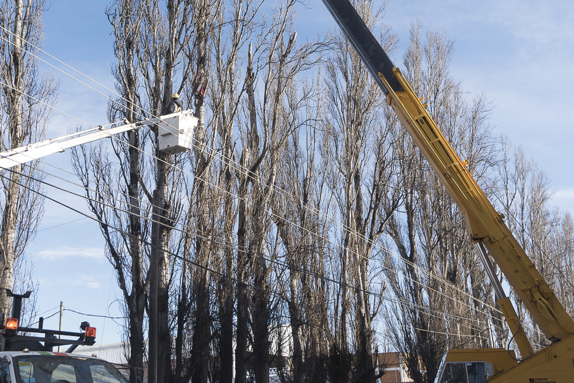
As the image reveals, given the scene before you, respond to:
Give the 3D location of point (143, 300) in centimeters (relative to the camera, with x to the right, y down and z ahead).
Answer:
(-358, 271, 1485)

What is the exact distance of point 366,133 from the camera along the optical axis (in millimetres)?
24887

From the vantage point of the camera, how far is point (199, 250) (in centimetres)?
1605

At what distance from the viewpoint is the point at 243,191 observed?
18.0m

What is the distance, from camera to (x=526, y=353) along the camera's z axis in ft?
51.4

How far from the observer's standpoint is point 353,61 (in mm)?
25169

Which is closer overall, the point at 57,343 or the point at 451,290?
the point at 57,343

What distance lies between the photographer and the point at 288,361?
21.2 metres

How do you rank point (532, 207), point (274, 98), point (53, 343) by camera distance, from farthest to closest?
point (532, 207) → point (274, 98) → point (53, 343)

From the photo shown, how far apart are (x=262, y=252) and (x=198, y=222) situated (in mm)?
2258

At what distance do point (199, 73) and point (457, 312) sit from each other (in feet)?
53.1

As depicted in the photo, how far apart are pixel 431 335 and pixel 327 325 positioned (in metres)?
5.83

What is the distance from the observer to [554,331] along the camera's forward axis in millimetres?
14113

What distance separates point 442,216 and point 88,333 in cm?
2151

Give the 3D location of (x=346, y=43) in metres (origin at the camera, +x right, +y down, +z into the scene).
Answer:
(2.38, -6.00, 24.94)

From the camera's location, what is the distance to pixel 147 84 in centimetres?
1638

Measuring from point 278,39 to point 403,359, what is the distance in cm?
1383

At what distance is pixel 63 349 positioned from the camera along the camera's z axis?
34.4 feet

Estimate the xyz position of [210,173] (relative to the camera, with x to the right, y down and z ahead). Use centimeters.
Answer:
(-216, -52, 1700)

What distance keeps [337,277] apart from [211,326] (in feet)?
20.9

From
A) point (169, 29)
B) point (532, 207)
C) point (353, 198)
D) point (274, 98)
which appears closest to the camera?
point (169, 29)

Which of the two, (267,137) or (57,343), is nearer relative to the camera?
(57,343)

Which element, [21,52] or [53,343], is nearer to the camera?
[53,343]
